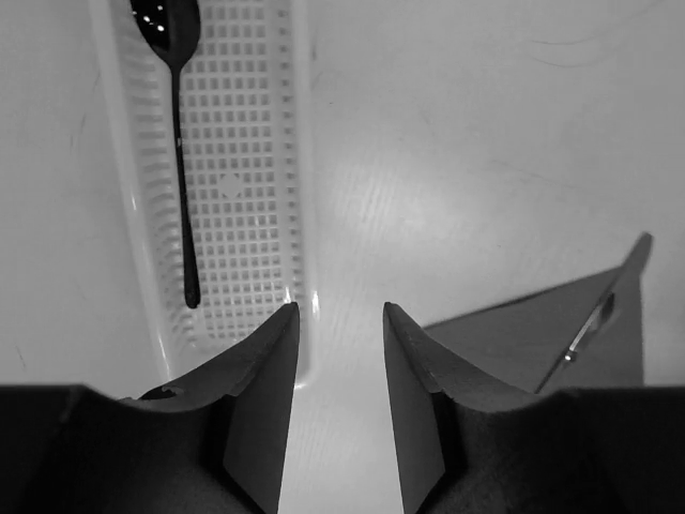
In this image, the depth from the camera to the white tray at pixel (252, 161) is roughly 27 centimeters.
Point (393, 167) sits 29 centimeters from the camera.
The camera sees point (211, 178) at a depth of 27 centimeters.
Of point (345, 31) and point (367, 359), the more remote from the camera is point (367, 359).
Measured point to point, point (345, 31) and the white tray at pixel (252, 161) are 10 centimeters apart.
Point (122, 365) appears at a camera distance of 31 centimeters.
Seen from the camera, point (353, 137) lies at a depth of 28 centimeters.
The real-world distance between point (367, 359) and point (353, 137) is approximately 17 centimeters.
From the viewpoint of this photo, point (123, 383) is 31 centimeters away.
